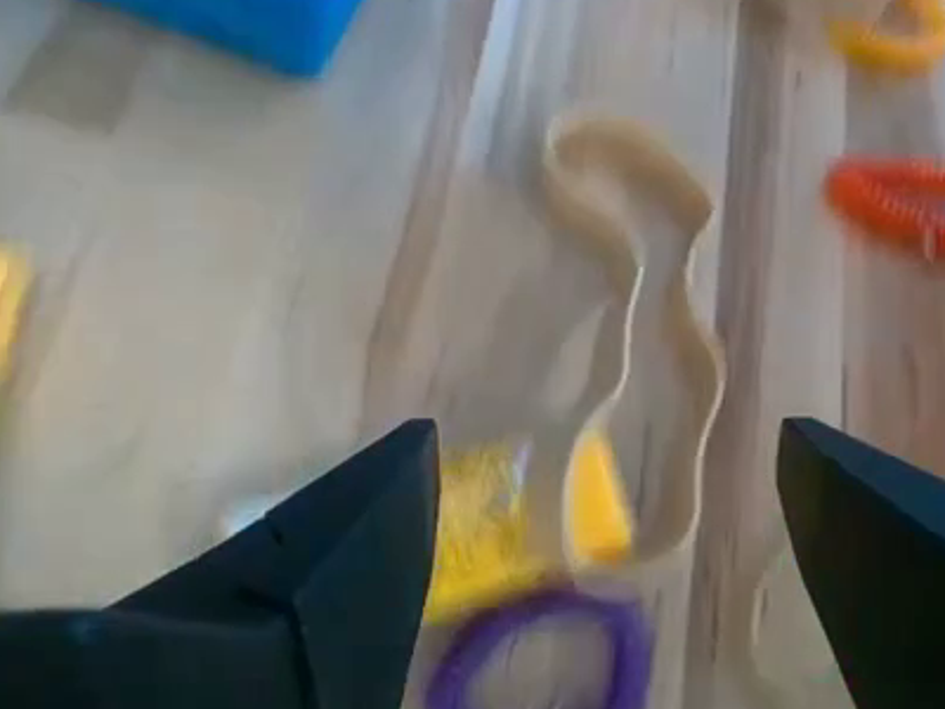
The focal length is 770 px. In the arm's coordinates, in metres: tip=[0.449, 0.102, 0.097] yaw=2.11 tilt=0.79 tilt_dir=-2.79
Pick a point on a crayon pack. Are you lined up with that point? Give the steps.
Crayon pack: at (516, 514)
Going straight down, the gripper lands at: (537, 525)
Offset right in the picture: about -0.005 m
Offset up in the picture: about 0.004 m
Picture right, in the arm's axes = (cos(yaw), sin(yaw)) = (cos(2.11), sin(2.11)) = (-0.513, 0.858)
Picture up, in the arm's axes = (-sin(yaw), cos(yaw)) = (-0.858, -0.513)
Move = offset right * picture right + offset up * picture up = -0.005 * (-0.513, 0.858) + 0.004 * (-0.858, -0.513) = (-0.001, -0.006) m
Goal = tip + move = (0.449, 0.102) + (-0.001, -0.006) = (0.448, 0.096) m
Length of the move = sqrt((-0.001)^2 + (-0.006)^2) = 0.006 m
Lined up (within 0.02 m)? 0.006 < 0.02, so yes
